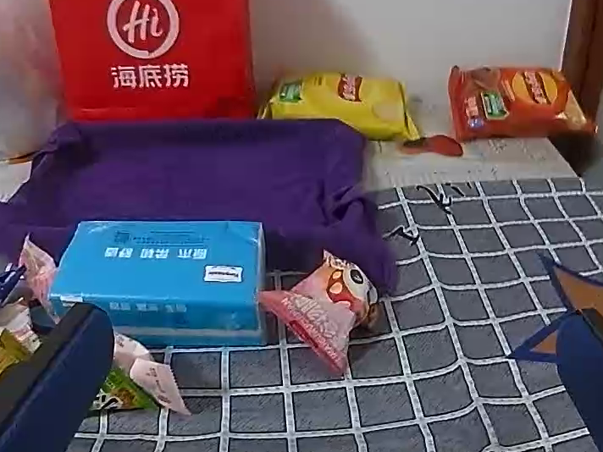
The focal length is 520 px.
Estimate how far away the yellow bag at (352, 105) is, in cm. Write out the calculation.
True span ≈ 16.8 cm
Opposite edges: (271, 94), (409, 113)
Span in the image = √((409 − 271)² + (113 − 94)²) = 139 px
Distance = focal length × true span ÷ span in the image = 520 × 16.8 ÷ 139 = 62.8 cm
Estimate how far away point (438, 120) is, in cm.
68.7
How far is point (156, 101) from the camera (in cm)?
58.2
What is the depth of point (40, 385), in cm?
7.6
